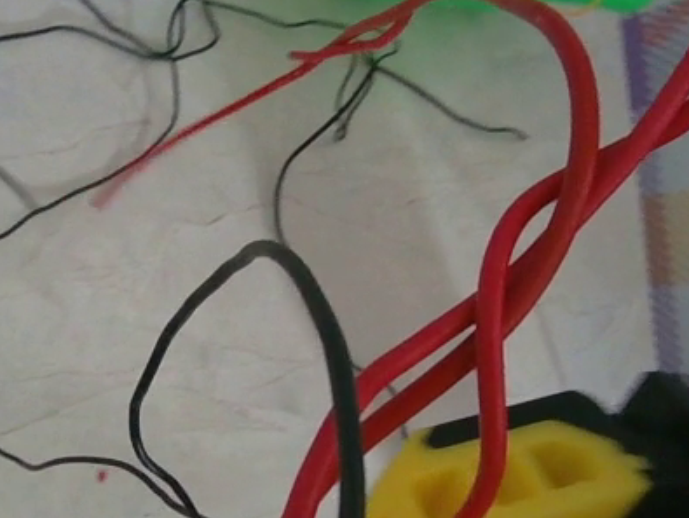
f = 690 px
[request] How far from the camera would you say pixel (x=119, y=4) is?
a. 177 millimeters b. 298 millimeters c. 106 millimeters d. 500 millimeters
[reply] b
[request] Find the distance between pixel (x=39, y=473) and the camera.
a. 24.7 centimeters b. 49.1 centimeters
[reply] a
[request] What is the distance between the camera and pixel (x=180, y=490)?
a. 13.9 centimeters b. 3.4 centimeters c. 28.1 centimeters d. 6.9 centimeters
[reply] c
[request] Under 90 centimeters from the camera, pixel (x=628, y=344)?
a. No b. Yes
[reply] b
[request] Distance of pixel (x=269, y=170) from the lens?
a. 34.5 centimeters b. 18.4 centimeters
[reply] a
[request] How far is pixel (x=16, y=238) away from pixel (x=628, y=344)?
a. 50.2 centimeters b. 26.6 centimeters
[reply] a
